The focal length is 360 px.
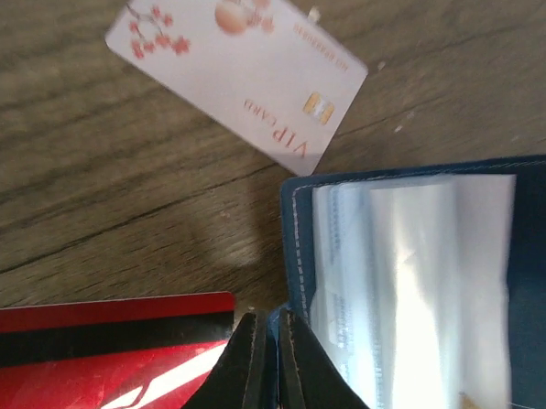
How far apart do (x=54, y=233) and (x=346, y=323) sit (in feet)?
0.318

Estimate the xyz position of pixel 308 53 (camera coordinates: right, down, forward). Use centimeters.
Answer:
(1.4, -5.9, 13.9)

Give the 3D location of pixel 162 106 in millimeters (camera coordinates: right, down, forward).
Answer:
(-38, -34, 123)

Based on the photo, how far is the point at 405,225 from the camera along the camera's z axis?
10.6cm

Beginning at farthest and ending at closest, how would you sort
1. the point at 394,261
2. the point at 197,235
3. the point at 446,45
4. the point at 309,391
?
1. the point at 446,45
2. the point at 197,235
3. the point at 394,261
4. the point at 309,391

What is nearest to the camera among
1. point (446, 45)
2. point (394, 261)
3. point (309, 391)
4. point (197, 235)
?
point (309, 391)

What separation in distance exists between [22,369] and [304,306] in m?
0.091

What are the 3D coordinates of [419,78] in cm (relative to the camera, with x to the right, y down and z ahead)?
(6.4, -5.6, 15.7)

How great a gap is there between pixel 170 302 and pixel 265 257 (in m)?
0.037

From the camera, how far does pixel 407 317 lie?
0.359ft

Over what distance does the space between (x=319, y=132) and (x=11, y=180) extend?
10.6cm

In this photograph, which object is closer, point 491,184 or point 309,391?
point 309,391

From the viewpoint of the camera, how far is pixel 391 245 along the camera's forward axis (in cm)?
10.7

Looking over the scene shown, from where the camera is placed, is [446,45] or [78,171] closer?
[78,171]

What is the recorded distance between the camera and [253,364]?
0.065 meters

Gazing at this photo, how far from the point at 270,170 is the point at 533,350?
12.2 centimetres

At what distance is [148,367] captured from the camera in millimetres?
123

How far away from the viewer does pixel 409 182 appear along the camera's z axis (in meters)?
0.111

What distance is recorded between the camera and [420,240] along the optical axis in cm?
10.7

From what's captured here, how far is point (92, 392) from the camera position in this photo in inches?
4.63

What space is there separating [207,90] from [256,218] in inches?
1.95

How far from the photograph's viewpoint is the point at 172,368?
12.6cm

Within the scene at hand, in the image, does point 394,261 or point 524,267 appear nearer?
point 394,261
